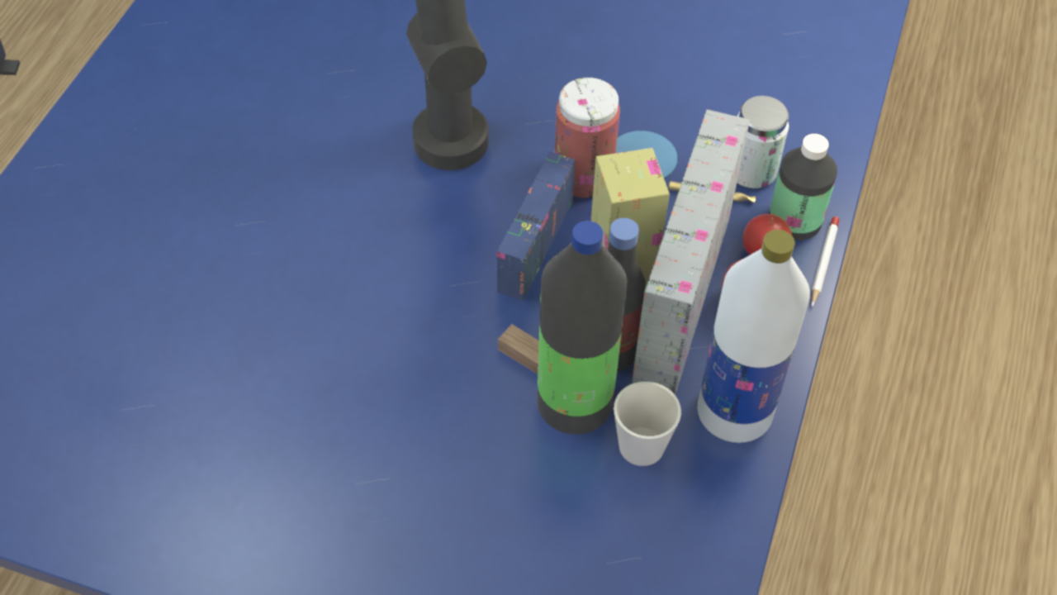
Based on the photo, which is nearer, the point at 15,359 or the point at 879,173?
the point at 15,359

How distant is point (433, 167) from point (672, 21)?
444 mm

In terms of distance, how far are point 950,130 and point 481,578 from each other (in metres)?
1.788

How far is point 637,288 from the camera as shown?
1.474 meters

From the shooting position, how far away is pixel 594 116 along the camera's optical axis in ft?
5.342

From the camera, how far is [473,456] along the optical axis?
4.972 feet

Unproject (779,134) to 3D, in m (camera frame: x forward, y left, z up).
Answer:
(1.687, -0.316, 0.205)

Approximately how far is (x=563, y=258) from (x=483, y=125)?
482 mm

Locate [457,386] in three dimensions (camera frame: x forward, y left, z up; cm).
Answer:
(157.1, 8.3, -10.4)

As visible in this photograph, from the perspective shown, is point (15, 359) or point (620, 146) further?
point (620, 146)

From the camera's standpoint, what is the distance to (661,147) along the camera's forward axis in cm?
179.5

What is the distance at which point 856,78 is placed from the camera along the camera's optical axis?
1.884 metres

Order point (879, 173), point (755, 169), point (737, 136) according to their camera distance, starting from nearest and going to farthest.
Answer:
point (737, 136) < point (755, 169) < point (879, 173)

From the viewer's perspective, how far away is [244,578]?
56.07 inches

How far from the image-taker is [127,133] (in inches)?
70.99

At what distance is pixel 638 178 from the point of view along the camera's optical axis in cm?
149.7

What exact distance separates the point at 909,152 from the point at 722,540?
5.051 feet
